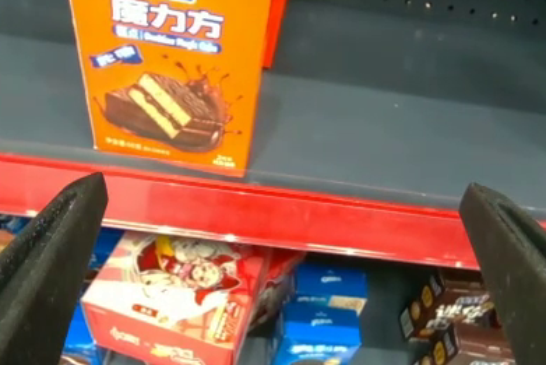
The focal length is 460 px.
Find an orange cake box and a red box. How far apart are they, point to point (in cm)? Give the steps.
Orange cake box: pixel (171, 17), depth ≈ 22.5 cm
Red box: pixel (171, 292), depth ≈ 44.1 cm
Gap in the image plane ≈ 17.4 cm
Depth gap = 44.1 − 22.5 = 21.6 cm
Distance = √(gap in the image plane² + depth gap²) = √(17.4² + 21.6²) = 27.7 cm
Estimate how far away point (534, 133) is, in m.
0.375
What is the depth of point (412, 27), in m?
0.471
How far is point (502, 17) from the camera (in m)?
0.490
